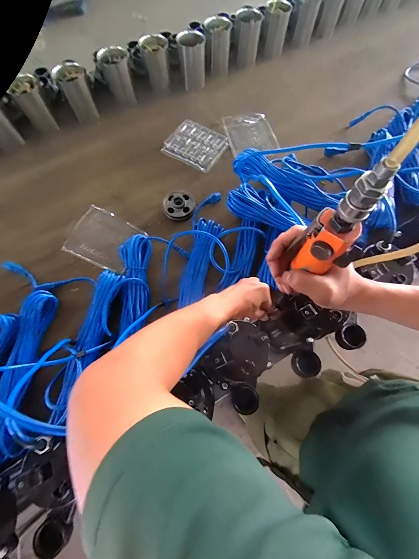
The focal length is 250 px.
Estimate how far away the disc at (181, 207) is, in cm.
70.1
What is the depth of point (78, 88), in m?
0.770
